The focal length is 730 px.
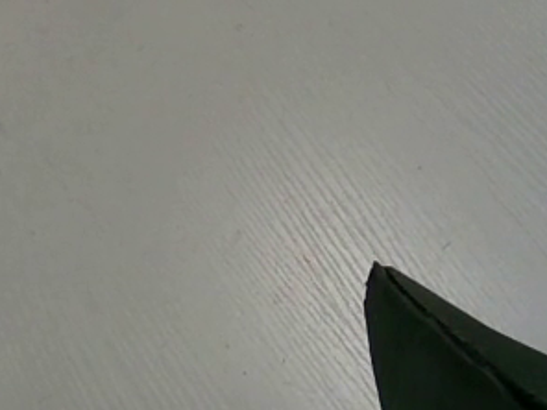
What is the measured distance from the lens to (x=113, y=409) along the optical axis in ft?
1.023

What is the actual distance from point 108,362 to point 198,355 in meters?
0.041

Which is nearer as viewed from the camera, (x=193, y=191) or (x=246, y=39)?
(x=193, y=191)

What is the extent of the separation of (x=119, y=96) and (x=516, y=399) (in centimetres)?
31.0

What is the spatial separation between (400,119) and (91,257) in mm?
161

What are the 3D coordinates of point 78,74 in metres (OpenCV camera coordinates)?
(-0.103, -0.068, 0.372)

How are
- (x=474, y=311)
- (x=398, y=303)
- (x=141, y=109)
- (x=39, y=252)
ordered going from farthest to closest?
1. (x=141, y=109)
2. (x=39, y=252)
3. (x=474, y=311)
4. (x=398, y=303)

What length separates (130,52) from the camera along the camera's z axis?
37.5 cm

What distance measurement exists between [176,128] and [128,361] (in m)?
0.116

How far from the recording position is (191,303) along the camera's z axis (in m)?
0.326

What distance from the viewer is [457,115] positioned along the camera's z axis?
35.1 centimetres

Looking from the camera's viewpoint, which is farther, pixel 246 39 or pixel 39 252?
pixel 246 39

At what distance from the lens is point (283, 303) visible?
1.063 feet

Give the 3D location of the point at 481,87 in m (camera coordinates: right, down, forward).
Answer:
(0.098, -0.056, 0.355)

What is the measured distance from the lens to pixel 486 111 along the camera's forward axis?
350 millimetres

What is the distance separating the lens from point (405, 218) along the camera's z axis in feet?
1.097

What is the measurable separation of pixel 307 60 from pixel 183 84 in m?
0.063

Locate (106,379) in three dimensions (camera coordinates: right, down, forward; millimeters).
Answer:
(-75, 78, 317)

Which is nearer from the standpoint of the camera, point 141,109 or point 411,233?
point 411,233

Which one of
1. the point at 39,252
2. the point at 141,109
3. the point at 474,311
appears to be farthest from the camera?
the point at 141,109

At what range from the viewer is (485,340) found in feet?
0.352

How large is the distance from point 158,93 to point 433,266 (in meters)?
0.159

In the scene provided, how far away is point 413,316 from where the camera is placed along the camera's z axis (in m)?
0.122
